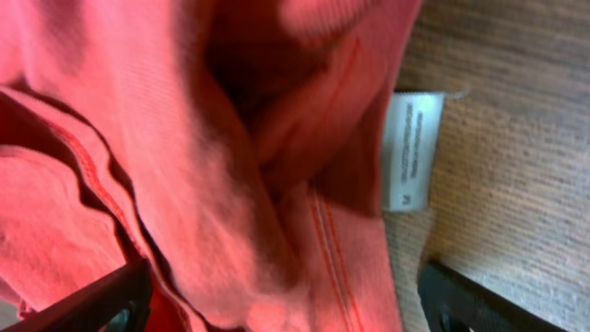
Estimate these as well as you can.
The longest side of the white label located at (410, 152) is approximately 3.4 cm.
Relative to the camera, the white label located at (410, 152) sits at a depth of 8.1 cm.
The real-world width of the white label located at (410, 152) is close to 1.4 cm.
